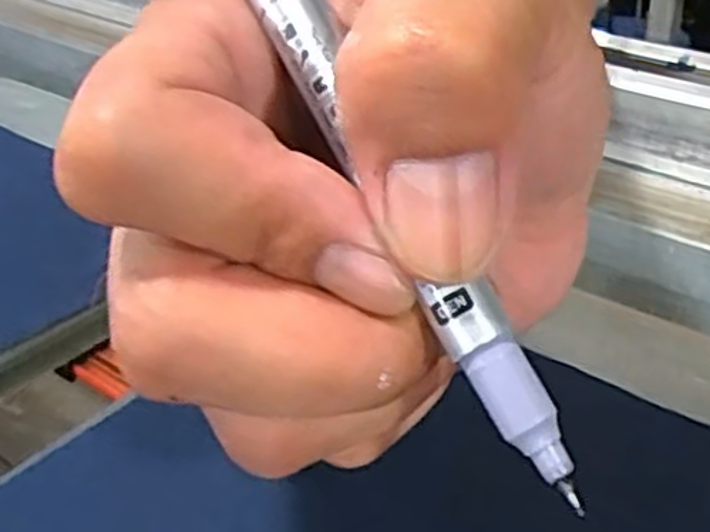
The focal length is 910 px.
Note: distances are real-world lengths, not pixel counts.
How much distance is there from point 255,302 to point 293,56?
1.53 inches

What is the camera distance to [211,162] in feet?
0.401

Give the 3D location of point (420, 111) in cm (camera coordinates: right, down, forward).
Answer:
(0.8, -2.0, 11.6)

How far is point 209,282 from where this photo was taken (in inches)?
5.07

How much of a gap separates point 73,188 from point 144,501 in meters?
0.088

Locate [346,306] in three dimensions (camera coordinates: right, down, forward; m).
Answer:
(-0.001, 0.006, 0.131)

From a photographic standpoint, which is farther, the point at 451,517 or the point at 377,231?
the point at 451,517

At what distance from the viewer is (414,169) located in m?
0.120

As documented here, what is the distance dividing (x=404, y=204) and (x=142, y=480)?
0.327 feet

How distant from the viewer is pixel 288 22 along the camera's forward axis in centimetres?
13.9

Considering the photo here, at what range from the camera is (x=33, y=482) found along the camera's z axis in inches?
7.57

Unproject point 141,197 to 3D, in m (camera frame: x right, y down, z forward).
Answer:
(-0.028, -0.009, 0.121)

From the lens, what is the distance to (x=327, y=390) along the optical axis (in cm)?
13.1

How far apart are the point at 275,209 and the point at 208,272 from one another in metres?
0.015

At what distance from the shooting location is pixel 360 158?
123 mm

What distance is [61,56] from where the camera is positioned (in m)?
0.450

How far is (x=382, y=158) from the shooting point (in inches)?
4.79

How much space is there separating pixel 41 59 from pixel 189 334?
1.207ft

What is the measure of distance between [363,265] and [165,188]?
2.9 centimetres
